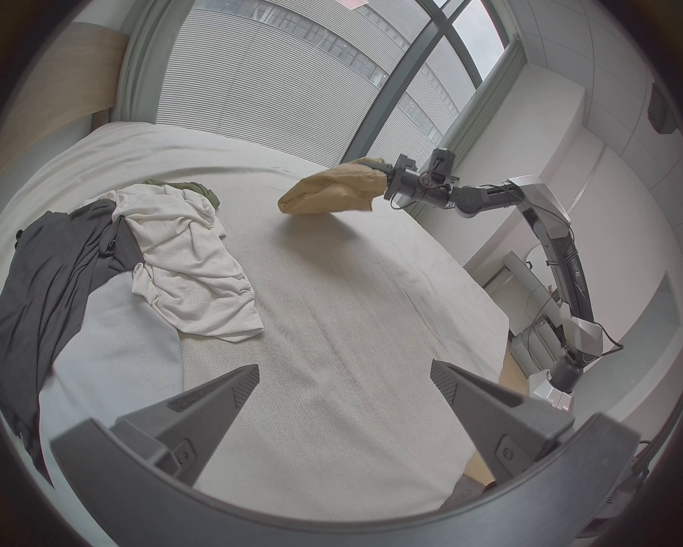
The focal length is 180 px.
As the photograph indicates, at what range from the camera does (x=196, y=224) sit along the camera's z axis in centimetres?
21.4

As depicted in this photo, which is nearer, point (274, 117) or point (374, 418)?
point (374, 418)

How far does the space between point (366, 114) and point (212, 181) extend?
1.337m

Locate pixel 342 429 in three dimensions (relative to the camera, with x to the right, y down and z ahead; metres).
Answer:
(0.001, 0.172, 0.167)

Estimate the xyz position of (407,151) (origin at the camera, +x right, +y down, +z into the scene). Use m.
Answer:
(0.590, -1.097, 1.415)

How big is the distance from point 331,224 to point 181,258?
0.382 m

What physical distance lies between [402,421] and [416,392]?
0.059 metres

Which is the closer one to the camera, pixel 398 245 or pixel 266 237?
pixel 266 237

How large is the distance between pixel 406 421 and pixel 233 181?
0.620 meters

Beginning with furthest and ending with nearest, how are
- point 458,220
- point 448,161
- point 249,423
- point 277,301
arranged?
point 458,220, point 448,161, point 277,301, point 249,423

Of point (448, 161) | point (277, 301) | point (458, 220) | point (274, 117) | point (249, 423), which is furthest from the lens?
point (458, 220)

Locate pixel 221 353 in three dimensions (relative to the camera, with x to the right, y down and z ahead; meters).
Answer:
(-0.128, 0.085, 0.167)

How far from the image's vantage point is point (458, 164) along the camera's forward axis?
62.67 inches

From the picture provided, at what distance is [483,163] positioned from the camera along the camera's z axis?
1.415 meters

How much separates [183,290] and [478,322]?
0.784 meters

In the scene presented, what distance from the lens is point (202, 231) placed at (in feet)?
0.711

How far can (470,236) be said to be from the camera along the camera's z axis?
5.341ft

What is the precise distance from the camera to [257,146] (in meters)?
0.787

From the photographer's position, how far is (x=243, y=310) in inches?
8.17

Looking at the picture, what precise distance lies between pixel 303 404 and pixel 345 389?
2.31 inches

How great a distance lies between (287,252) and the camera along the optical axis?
1.096 ft

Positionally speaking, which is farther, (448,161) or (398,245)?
(398,245)

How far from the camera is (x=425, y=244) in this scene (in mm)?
883
